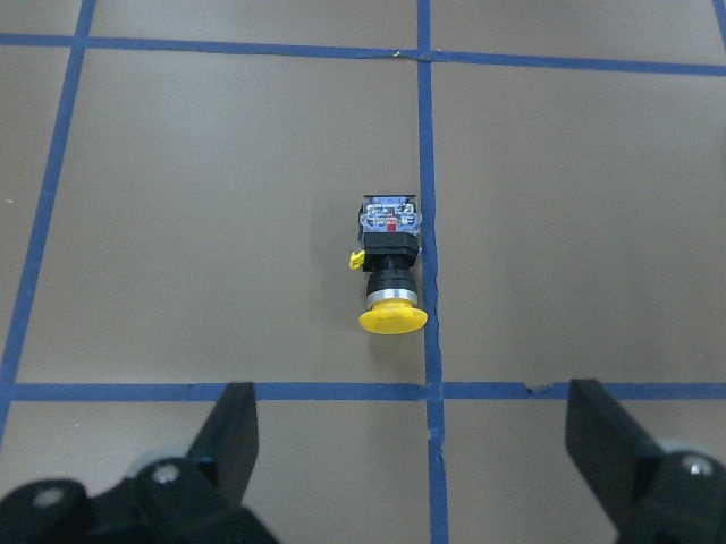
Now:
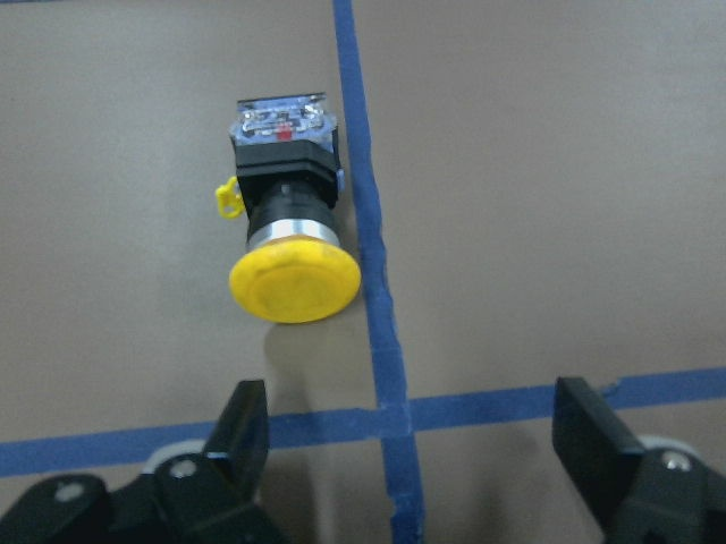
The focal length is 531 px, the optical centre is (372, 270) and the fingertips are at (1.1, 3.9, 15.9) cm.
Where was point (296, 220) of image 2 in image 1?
[397, 289]
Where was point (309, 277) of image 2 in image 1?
[402, 322]
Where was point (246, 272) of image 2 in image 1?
[371, 317]
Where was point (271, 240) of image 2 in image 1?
[383, 299]
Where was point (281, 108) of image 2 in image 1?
[390, 204]
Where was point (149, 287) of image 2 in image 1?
[303, 300]
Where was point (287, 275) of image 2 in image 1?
[392, 321]
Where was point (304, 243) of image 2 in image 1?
[401, 305]
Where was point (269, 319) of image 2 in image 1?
[373, 332]
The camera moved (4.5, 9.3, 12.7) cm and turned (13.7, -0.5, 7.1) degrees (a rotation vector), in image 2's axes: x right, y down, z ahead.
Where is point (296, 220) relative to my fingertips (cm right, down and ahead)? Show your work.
Same point in image 1: (397, 289)
Lens distortion: small
Corrected for the turn = (397, 289) rotated by (-13.7, 0.5, -7.1) degrees = (413, 416)
Parallax in y = 416 - 220 = 196 px
Pixels from centre = 416 - 270 = 146 px
Depth = (focal length × move down - pixels from centre × move ahead) / parallax = (531 × 9.3 - 146 × 12.7) / 196 = (4938.3 - 1854.2) / 196 = 3084.1 / 196 = 15.7 cm
Right of the camera = (x - centre x) × depth / focal length = (296 - 372) × 15.7 / 531 = -2.2 cm
Down from the camera = (y - centre y) × depth / focal length = (220 - 270) × 15.7 / 531 = -1.5 cm
Offset = (right, down, depth) - fingertips = (-2.2, -1.5, 15.7) - (1.1, 3.9, 15.9) = (-3.3, -5.4, -0.2) cm
Is that point where the fingertips would close? no
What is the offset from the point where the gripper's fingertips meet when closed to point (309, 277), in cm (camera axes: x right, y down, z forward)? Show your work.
Same point in image 1: (402, 322)
Lens distortion: small
Corrected for the turn = (402, 322) rotated by (-13.7, 0.5, -7.1) degrees = (423, 451)
Parallax in y = 451 - 277 = 174 px
Pixels from centre = 451 - 270 = 181 px
Depth = (focal length × move down - pixels from centre × move ahead) / parallax = (531 × 9.3 - 181 × 12.7) / 174 = (4938.3 - 2298.7) / 174 = 2639.6 / 174 = 15.2 cm
Right of the camera = (x - centre x) × depth / focal length = (309 - 372) × 15.2 / 531 = -1.8 cm
Down from the camera = (y - centre y) × depth / focal length = (277 - 270) × 15.2 / 531 = 0.2 cm
Offset = (right, down, depth) - fingertips = (-1.8, 0.2, 15.2) - (1.1, 3.9, 15.9) = (-2.9, -3.7, -0.7) cm
Is that point where the fingertips would close? no
